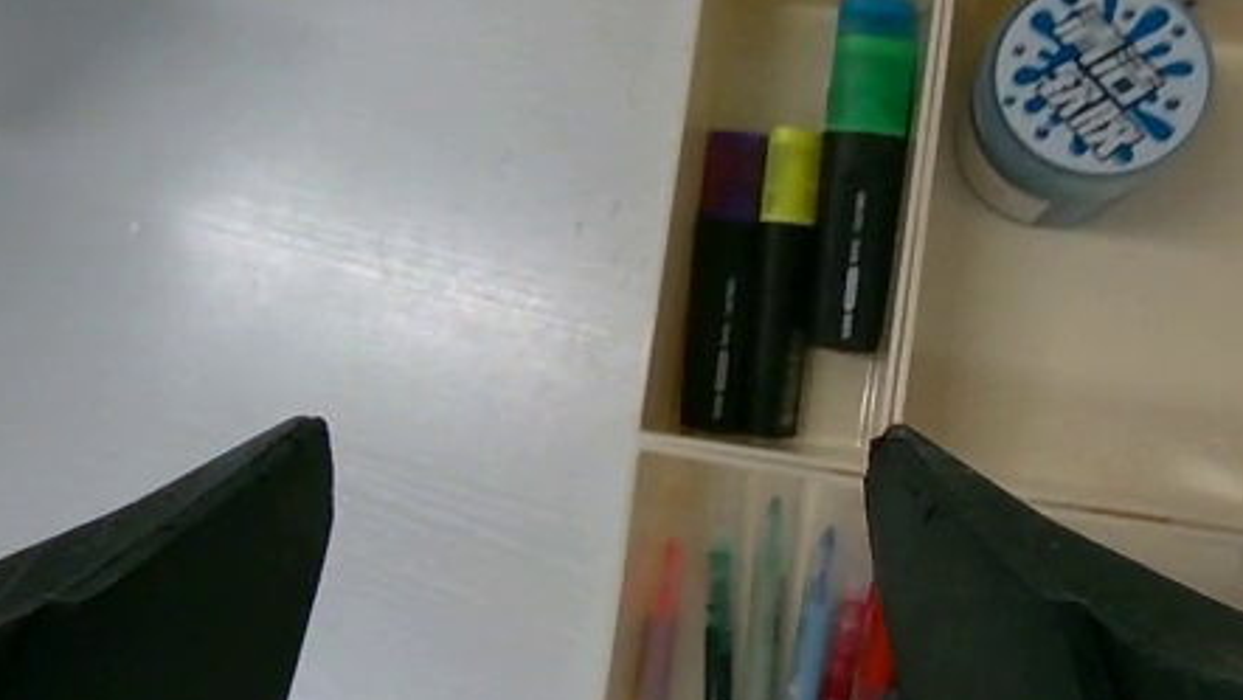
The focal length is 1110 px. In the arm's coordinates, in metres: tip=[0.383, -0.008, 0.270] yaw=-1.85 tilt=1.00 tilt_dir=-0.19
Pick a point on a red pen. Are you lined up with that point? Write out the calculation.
Red pen: pixel (842, 664)
Where the gripper would land if it went straight down: (713, 441)
Error right in the image ≈ 0.037 m
Error up in the image ≈ -0.075 m
Image right, in the arm's axes = (cos(yaw), sin(yaw)) = (cos(-1.85), sin(-1.85)) = (-0.276, -0.961)
Image up, in the arm's axes = (-sin(yaw), cos(yaw)) = (0.961, -0.276)
Move = error right × image right + error up × image up = 0.037 × (-0.276, -0.961) + (-0.075) × (0.961, -0.276) = (-0.082, -0.015) m
Goal = tip + move = (0.383, -0.008) + (-0.082, -0.015) = (0.301, -0.023) m
Length of the move = √((-0.082)² + (-0.015)²) = 0.083 m
Lined up (within 0.02 m)? 0.083 ≥ 0.02, so no
